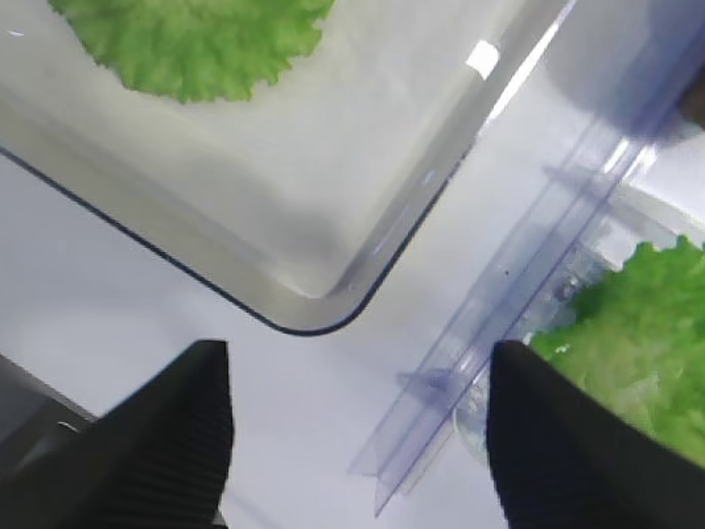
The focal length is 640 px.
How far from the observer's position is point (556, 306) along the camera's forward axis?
266 mm

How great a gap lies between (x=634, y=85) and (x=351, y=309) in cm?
14.2

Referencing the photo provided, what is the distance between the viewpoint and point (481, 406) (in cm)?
28.3

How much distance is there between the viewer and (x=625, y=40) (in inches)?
9.76

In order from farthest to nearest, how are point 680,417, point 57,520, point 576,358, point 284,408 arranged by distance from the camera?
point 284,408, point 576,358, point 680,417, point 57,520

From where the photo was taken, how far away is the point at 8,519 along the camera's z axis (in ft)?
0.210

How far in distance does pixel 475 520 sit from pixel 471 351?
7.8 cm

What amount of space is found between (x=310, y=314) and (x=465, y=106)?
106 millimetres

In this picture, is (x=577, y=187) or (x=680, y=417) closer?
(x=680, y=417)

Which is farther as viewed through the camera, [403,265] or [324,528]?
[324,528]

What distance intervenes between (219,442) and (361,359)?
0.583ft

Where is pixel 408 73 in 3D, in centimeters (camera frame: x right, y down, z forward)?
(2.3, -7.7, 25.8)

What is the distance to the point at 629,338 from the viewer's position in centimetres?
21.6

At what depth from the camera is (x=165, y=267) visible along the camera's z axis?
28.9cm

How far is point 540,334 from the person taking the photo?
265 mm

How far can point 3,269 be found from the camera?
0.981ft

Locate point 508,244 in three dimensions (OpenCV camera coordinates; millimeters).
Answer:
(66, -8, 268)

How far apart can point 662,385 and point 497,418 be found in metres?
0.107

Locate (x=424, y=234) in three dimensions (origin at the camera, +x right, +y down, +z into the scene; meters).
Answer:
(0.031, -0.013, 0.272)

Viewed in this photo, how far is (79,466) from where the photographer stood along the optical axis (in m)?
0.077

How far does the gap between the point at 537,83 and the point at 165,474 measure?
22.0cm

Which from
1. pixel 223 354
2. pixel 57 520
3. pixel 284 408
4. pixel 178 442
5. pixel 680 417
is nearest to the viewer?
pixel 57 520

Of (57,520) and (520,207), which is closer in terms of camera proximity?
(57,520)
